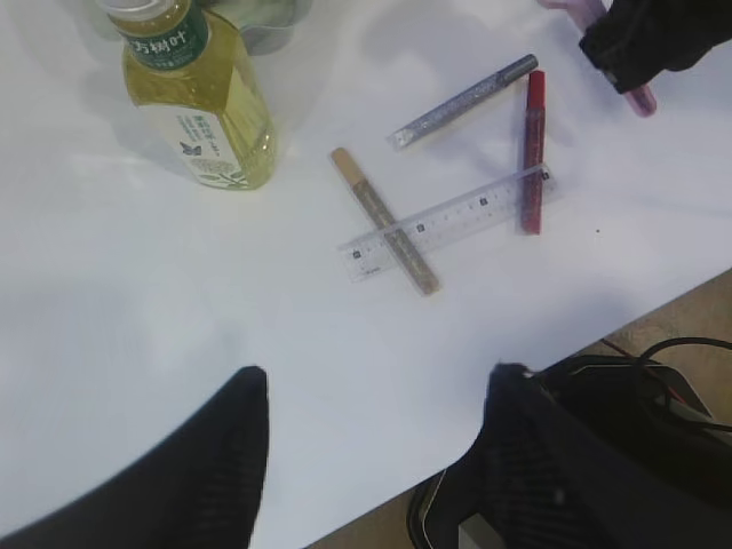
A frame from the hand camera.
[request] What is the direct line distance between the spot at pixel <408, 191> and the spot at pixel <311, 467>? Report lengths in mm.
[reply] In the real scene, the spot at pixel <408, 191> and the spot at pixel <311, 467> are separated by 207 mm, point to point.
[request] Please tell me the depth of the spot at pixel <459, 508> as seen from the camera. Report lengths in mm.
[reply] The spot at pixel <459, 508> appears at a camera distance of 968 mm.
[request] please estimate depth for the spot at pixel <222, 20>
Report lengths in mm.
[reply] The depth at the spot at pixel <222, 20> is 311 mm.
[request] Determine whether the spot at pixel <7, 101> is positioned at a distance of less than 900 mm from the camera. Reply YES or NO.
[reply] YES
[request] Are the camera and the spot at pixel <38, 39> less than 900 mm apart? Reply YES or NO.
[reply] YES
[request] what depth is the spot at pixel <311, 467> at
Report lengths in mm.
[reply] From where the picture was taken, the spot at pixel <311, 467> is about 379 mm away.
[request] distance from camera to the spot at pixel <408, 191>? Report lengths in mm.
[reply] The distance between the lens and the spot at pixel <408, 191> is 424 mm.
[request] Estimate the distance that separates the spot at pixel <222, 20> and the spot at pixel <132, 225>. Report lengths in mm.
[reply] The 3D distance between the spot at pixel <222, 20> and the spot at pixel <132, 225> comes to 180 mm.
